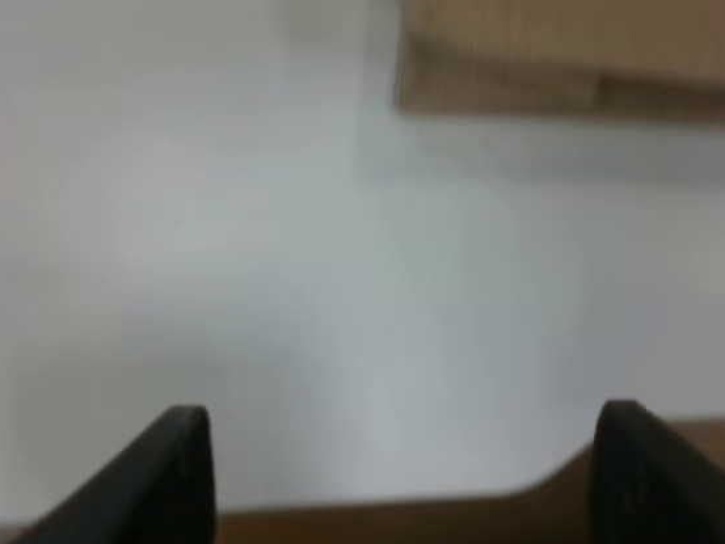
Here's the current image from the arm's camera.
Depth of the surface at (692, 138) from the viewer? 13.3 inches.
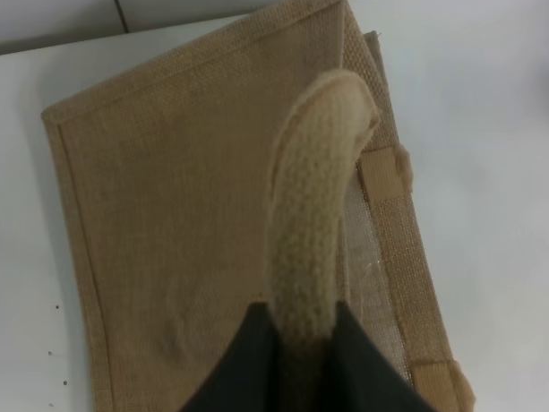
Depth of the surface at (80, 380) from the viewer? 17.2 inches.
